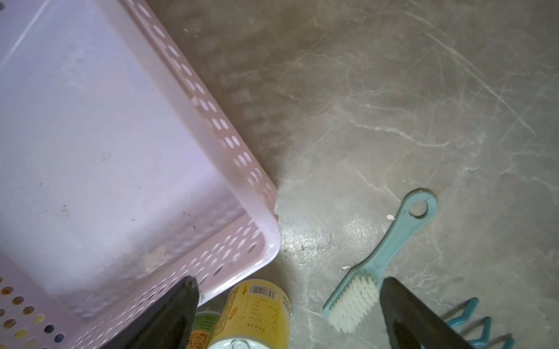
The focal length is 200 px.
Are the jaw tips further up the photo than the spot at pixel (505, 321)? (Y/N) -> Y.
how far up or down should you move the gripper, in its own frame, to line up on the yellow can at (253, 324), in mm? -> down 93
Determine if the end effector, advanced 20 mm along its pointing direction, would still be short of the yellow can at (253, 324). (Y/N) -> Y.
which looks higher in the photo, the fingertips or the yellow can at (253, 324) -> The fingertips.
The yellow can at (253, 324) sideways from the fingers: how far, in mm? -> left 27
